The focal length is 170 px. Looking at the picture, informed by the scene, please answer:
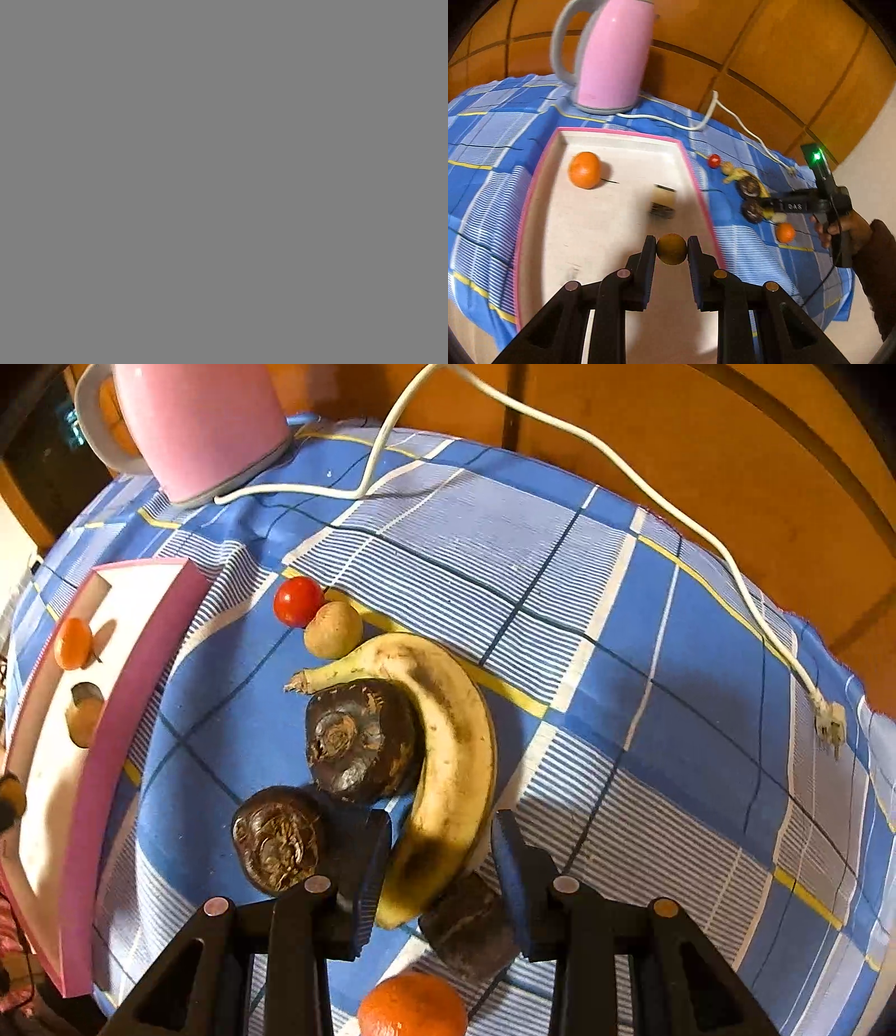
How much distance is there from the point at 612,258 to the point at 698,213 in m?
0.108

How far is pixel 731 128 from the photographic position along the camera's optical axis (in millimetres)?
473

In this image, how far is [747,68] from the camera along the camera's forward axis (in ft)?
1.138

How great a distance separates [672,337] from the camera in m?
0.120

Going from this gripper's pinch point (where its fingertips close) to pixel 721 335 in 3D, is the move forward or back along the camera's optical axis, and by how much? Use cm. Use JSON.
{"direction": "back", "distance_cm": 8.6}

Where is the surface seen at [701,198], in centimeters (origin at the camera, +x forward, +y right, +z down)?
(20.3, 3.6, 0.4)

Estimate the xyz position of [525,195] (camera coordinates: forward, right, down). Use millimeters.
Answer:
(137, -156, 0)

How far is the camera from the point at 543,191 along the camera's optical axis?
5.98 inches

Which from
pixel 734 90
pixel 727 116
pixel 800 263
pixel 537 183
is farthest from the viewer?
pixel 727 116

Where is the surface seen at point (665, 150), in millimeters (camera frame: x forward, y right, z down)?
(261, -8, -70)

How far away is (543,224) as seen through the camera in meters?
0.139

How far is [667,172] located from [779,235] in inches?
8.88

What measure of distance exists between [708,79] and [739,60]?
0.108 meters

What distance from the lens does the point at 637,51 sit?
0.216 metres

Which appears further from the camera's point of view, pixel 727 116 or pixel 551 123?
pixel 727 116

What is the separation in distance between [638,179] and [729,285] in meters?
0.179

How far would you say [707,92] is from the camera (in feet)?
1.401

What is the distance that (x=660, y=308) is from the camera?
13.6 cm

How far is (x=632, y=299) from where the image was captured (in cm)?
6.5

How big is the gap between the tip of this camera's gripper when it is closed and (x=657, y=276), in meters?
0.053

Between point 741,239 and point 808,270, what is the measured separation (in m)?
0.225

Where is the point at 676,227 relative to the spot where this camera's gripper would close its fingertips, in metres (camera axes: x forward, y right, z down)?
(0.067, 0.007, 0.002)

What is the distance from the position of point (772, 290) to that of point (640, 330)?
0.120 meters

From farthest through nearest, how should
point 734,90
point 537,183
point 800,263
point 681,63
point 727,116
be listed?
point 727,116
point 734,90
point 681,63
point 800,263
point 537,183

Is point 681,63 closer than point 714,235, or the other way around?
point 714,235

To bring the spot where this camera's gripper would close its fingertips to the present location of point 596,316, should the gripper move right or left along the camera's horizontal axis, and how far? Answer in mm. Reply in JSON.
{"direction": "left", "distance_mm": 28}

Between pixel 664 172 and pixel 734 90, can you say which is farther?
pixel 734 90
